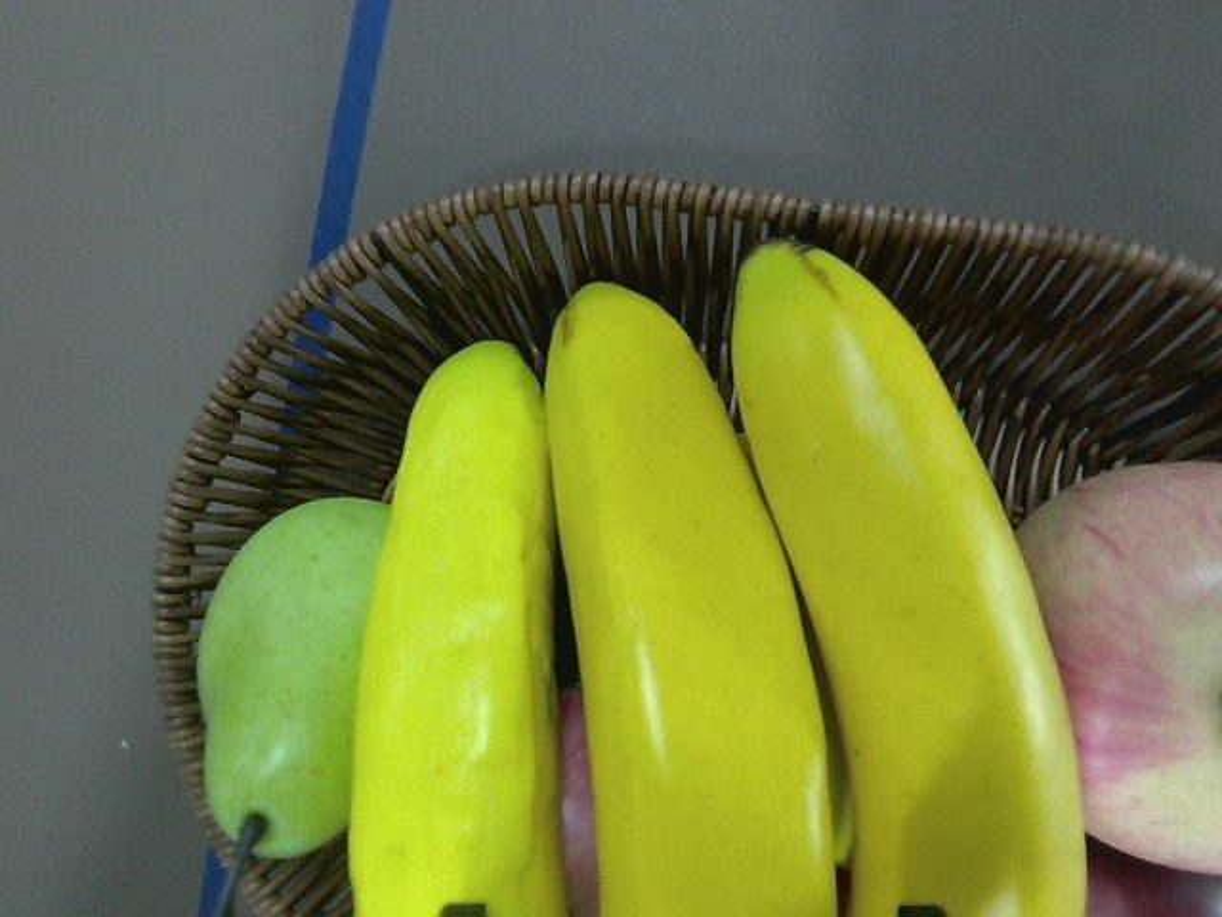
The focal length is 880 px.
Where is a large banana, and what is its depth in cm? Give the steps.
Location: (892, 524)
Edge pixels: (811, 605), (1020, 559)
Span in the image = √((1020 − 811)² + (605 − 559)²) = 214 px
True span ≈ 3.6 cm
Distance from the camera = focal length × true span ÷ span in the image = 880 × 3.6 ÷ 214 = 14.8 cm
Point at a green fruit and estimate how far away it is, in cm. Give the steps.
Location: (281, 635)
Edge pixels: (257, 853), (304, 505)
Span in the image = √((304 − 257)² + (853 − 505)²) = 351 px
True span ≈ 7.7 cm
Distance from the camera = focal length × true span ÷ span in the image = 880 × 7.7 ÷ 351 = 19.3 cm
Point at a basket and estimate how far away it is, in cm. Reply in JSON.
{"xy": [1075, 342], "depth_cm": 20.9}
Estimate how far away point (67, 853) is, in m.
0.293
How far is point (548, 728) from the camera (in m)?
0.171
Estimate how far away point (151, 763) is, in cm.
28.4
